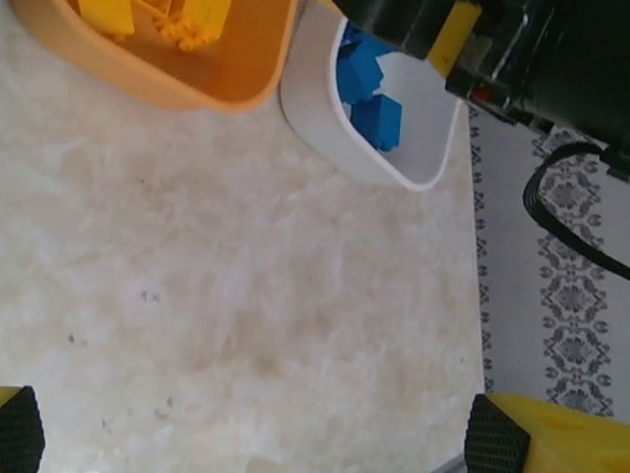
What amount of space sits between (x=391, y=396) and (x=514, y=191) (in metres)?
0.327

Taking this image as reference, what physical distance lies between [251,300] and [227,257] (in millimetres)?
39

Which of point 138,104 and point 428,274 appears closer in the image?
point 138,104

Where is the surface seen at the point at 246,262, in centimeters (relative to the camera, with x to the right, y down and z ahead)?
(-5.0, 1.9, 41.9)

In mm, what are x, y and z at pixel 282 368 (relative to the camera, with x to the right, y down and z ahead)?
(-26, 100, 444)

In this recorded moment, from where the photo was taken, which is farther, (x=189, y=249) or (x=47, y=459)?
(x=189, y=249)

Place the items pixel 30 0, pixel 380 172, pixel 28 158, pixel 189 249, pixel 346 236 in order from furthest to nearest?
pixel 346 236 → pixel 380 172 → pixel 189 249 → pixel 28 158 → pixel 30 0

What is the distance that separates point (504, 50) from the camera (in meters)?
0.157

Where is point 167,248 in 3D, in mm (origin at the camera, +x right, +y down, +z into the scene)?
(-96, 8, 367)

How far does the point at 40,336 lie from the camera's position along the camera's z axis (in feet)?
0.995

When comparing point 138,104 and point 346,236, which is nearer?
point 138,104

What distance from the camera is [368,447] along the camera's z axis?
524mm

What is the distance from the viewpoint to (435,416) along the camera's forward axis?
0.610 metres

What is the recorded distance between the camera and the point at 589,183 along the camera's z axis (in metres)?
0.684

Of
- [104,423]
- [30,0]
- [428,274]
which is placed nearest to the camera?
[30,0]

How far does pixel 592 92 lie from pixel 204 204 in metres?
0.270

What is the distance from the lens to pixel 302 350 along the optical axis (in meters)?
0.462

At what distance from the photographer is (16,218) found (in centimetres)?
29.3

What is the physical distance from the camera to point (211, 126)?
396 millimetres

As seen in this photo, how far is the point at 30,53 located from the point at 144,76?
0.074 m

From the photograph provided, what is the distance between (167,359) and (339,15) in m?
0.265

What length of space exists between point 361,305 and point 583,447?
0.445 metres

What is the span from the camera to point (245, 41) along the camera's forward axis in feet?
1.237
